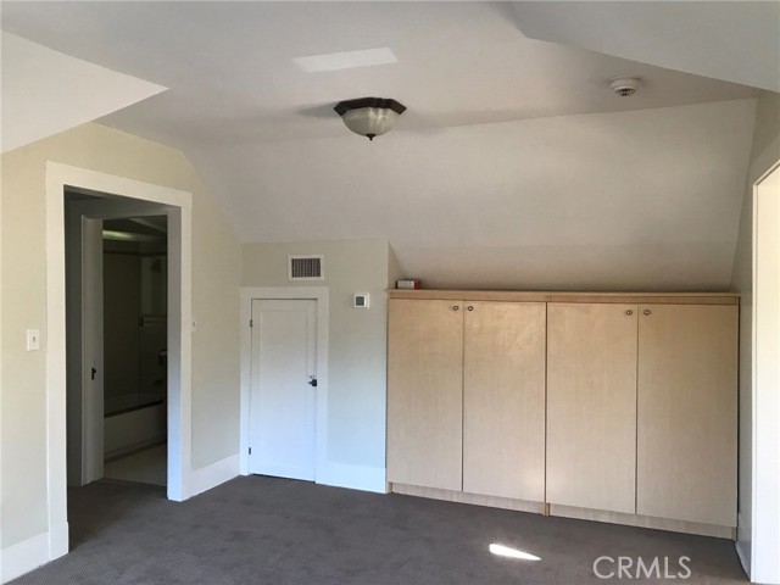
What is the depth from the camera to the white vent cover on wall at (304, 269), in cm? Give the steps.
Edge pixels: (288, 268), (324, 268)
Actual size parallel to the image plane ≈ 30.8 cm
Apparent size = 324 - 288 = 36 px
Focal length ≈ 580 px
Depth = focal length * actual size / apparent size = 580 * 30.8 / 36 = 496.2 cm
